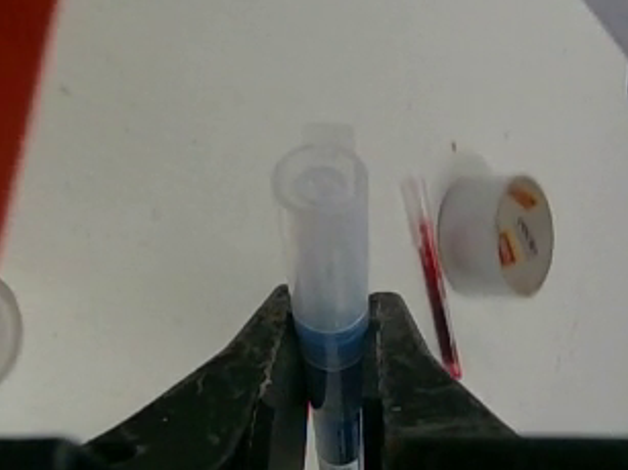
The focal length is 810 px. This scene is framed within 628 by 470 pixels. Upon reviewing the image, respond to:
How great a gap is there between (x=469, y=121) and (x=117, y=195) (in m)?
0.296

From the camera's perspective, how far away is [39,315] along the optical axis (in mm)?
339

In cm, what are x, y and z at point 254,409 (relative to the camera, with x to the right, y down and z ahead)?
(-0.6, 1.9, 8.9)

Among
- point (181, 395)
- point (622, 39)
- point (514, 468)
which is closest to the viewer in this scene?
point (514, 468)

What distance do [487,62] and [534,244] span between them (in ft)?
0.463

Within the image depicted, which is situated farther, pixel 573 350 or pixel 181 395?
pixel 573 350

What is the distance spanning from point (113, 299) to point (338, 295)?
0.265 m

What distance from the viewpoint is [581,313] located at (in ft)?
2.296

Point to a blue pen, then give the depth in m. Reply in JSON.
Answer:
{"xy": [322, 240], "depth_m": 0.109}

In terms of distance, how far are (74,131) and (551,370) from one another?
457 mm

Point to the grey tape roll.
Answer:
(504, 233)

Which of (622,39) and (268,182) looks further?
(622,39)

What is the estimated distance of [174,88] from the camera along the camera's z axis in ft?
1.274

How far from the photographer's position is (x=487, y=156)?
23.24 inches

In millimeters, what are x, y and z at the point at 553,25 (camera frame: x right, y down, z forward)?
(206, -180, 673)

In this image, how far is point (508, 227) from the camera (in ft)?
1.941

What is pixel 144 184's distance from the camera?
375mm

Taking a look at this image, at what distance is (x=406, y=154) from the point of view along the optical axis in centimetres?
51.9

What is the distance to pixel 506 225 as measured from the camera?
0.592m
